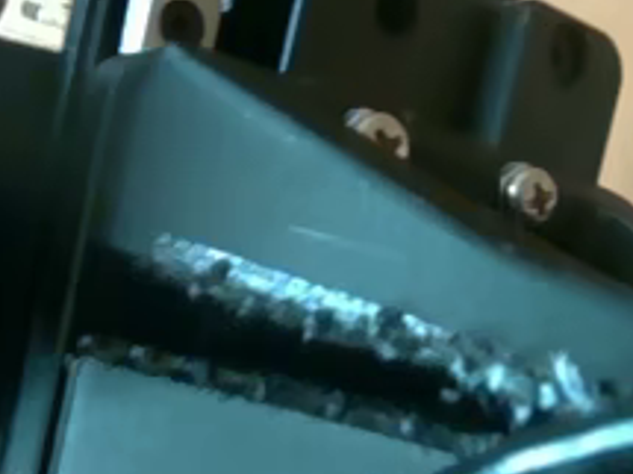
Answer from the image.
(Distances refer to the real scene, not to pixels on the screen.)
Any idea how far the point at (275, 328) is from the point at (281, 225)?
0.9 centimeters

Any idea how far the point at (528, 51) is from the point at (166, 166)?
5.5 centimeters

Any idea how far the point at (27, 292) is from the point at (354, 469)?
4.9 centimeters

ok so the point at (281, 225) and the point at (27, 292), which one is further away from the camera in this shot
The point at (27, 292)

Distance of the point at (275, 328) from the lens?
8.2 centimeters

